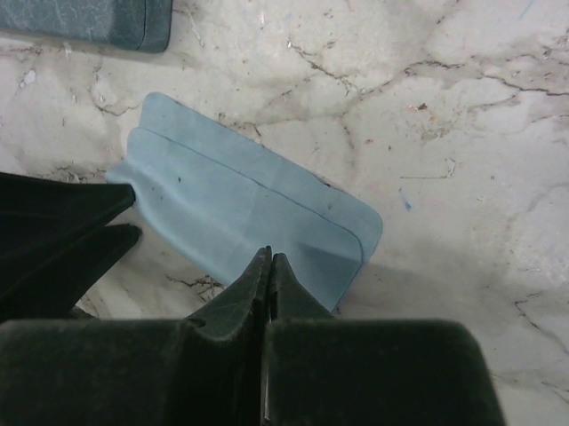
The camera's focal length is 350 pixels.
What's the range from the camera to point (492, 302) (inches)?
Seen from the camera, point (492, 302) lies at a depth of 5 inches.
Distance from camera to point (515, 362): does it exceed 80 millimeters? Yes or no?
yes
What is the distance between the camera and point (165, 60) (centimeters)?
The camera is separated from point (165, 60) by 17 centimeters.
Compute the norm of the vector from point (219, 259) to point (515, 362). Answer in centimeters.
Straight-line distance, point (219, 259) to point (515, 362): 14 centimeters.
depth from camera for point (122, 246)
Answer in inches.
In camera coordinates, point (122, 246) has a depth of 8 inches.
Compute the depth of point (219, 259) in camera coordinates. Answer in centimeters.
The range from the camera to point (219, 259) is 18 centimeters.
